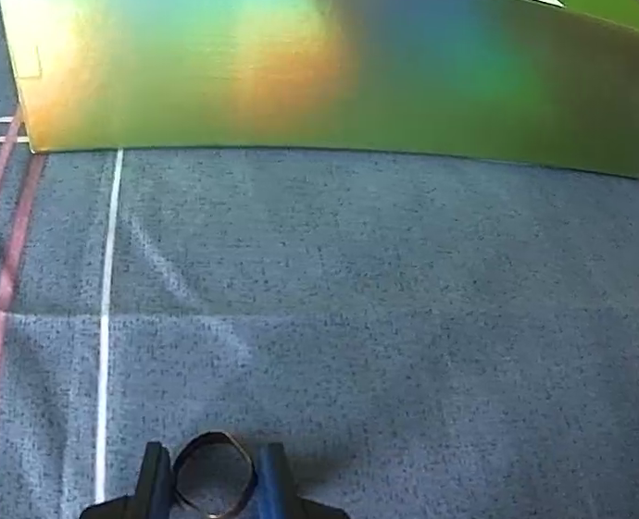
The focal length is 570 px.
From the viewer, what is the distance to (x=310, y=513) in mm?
91

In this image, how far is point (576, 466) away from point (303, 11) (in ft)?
0.508

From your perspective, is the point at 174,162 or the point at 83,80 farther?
the point at 174,162

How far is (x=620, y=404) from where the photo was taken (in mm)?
157

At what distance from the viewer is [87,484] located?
0.377 feet

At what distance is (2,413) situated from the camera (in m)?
0.122

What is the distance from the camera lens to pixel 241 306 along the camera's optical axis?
0.158 metres

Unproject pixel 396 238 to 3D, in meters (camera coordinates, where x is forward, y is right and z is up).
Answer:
(0.187, 0.026, 0.007)

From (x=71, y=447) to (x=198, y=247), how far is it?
73 mm

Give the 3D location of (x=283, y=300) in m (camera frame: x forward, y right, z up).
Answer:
(0.162, -0.010, -0.012)

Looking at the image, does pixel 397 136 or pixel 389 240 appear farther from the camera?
pixel 397 136

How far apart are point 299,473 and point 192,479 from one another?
0.025 metres

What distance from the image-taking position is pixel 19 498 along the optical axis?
0.109 metres

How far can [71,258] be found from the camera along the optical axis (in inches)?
6.29

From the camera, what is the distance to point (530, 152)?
22.5cm

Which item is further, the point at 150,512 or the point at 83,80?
the point at 83,80

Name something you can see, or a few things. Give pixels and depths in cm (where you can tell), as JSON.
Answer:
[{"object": "plain dark metal ring", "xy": [216, 490]}, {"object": "open green iridescent box", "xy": [341, 72], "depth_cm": 18.6}]

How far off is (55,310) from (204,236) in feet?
0.169
